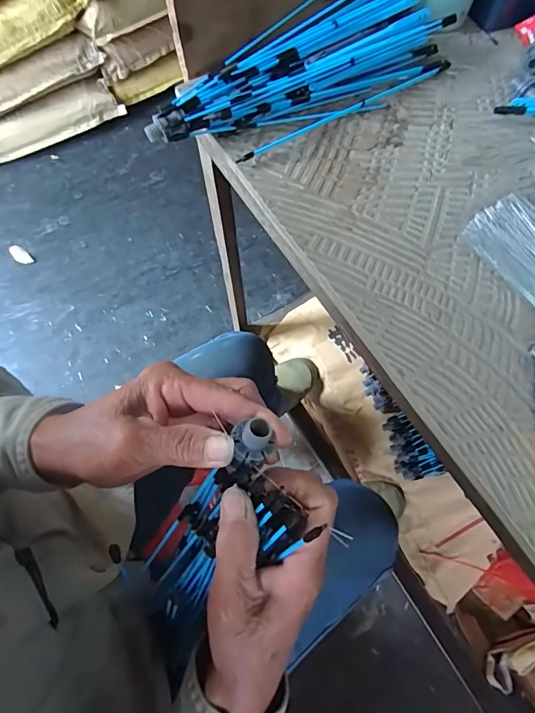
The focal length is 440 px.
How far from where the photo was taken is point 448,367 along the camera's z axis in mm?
333

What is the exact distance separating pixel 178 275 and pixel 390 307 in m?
0.939

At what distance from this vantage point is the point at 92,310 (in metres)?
1.169

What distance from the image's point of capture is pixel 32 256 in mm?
1218

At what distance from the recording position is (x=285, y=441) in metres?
0.248

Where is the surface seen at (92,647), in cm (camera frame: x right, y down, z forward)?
(-12.3, 20.4, 33.3)

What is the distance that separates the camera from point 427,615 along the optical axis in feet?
2.730

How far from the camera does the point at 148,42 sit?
1212mm

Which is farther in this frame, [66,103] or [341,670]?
[66,103]

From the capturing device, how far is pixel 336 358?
91.6 cm

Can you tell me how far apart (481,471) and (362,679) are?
81.1cm

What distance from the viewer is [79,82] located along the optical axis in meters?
1.217

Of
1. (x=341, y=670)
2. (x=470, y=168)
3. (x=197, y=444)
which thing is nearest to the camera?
(x=197, y=444)

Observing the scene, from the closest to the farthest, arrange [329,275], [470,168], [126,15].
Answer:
1. [329,275]
2. [470,168]
3. [126,15]

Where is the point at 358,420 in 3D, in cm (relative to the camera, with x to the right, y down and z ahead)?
(18.8, 12.7, 90.0)

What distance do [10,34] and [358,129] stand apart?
3.632 ft

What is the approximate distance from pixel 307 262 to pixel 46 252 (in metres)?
1.086

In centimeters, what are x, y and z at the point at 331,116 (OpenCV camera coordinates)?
(6.4, -23.9, 41.6)

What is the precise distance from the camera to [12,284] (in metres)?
1.189

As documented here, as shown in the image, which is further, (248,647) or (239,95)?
(239,95)

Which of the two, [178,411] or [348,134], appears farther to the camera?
[348,134]

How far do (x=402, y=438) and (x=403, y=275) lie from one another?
51.4 centimetres

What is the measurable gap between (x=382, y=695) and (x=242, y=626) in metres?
0.864
